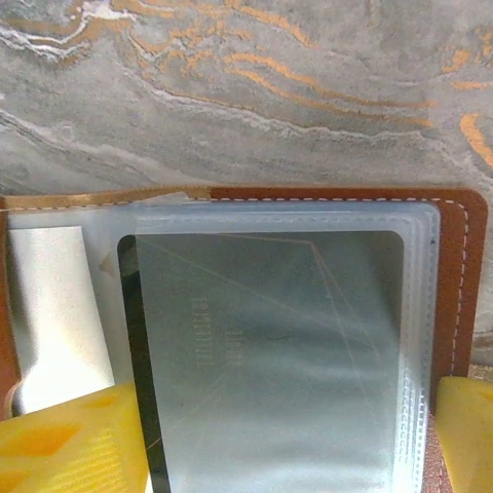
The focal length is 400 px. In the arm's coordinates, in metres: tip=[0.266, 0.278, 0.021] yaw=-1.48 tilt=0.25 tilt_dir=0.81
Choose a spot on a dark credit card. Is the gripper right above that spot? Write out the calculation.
Dark credit card: pixel (272, 339)
Spot straight below the gripper: (298, 398)
Gap right in the picture ≈ -0.006 m
Gap up in the picture ≈ 0.017 m
Picture right, in the arm's axes = (cos(yaw), sin(yaw)) = (cos(-1.48), sin(-1.48)) = (0.091, -0.996)
Picture up, in the arm's axes = (-sin(yaw), cos(yaw)) = (0.996, 0.091)
Move = gap right × picture right + gap up × picture up = -0.006 × (0.091, -0.996) + 0.017 × (0.996, 0.091) = (0.016, 0.008) m
Goal = tip + move = (0.266, 0.278) + (0.016, 0.008) = (0.282, 0.286) m
Distance to move = √(0.016² + 0.008²) = 0.018 m
Lined up (within 0.02 m)? 0.018 < 0.02, so yes
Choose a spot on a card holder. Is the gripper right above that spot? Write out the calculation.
Card holder: pixel (464, 267)
Spot straight below the gripper: (298, 398)
Gap right in the picture ≈ 0.035 m
Gap up in the picture ≈ 0.031 m
Picture right, in the arm's axes = (cos(yaw), sin(yaw)) = (cos(-1.48), sin(-1.48)) = (0.091, -0.996)
Picture up, in the arm's axes = (-sin(yaw), cos(yaw)) = (0.996, 0.091)
Move = gap right × picture right + gap up × picture up = 0.035 × (0.091, -0.996) + 0.031 × (0.996, 0.091) = (0.034, -0.032) m
Goal = tip + move = (0.266, 0.278) + (0.034, -0.032) = (0.300, 0.246) m
Distance to move = √(0.034² + (-0.032)²) = 0.047 m
Lined up (within 0.02 m)? 0.047 ≥ 0.02, so no
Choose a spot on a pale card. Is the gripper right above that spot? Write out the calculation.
Pale card: pixel (51, 298)
Spot straight below the gripper: (298, 398)
Gap right in the picture ≈ -0.059 m
Gap up in the picture ≈ 0.023 m
Picture right, in the arm's axes = (cos(yaw), sin(yaw)) = (cos(-1.48), sin(-1.48)) = (0.091, -0.996)
Picture up, in the arm's axes = (-sin(yaw), cos(yaw)) = (0.996, 0.091)
Move = gap right × picture right + gap up × picture up = -0.059 × (0.091, -0.996) + 0.023 × (0.996, 0.091) = (0.018, 0.061) m
Goal = tip + move = (0.266, 0.278) + (0.018, 0.061) = (0.284, 0.339) m
Distance to move = √(0.018² + 0.061²) = 0.064 m
Lined up (within 0.02 m)? 0.064 ≥ 0.02, so no
